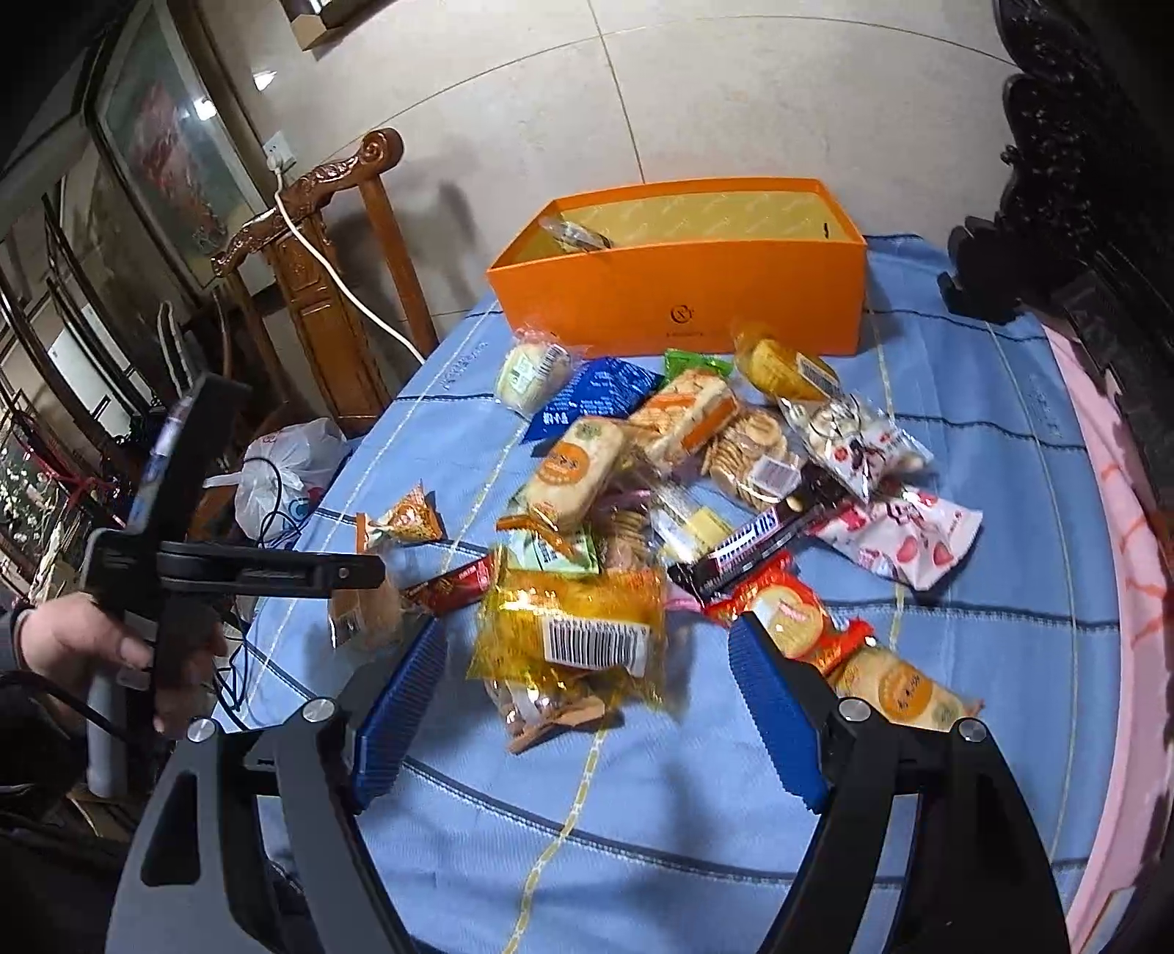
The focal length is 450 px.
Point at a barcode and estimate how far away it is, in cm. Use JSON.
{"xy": [580, 632], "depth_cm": 20.6}
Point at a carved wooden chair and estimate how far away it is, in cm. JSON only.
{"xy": [323, 243], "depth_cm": 55.0}
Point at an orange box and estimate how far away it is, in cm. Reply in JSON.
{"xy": [683, 287], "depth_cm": 34.3}
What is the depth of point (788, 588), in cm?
23.1
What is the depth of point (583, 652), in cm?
20.5
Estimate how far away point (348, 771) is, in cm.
6.2
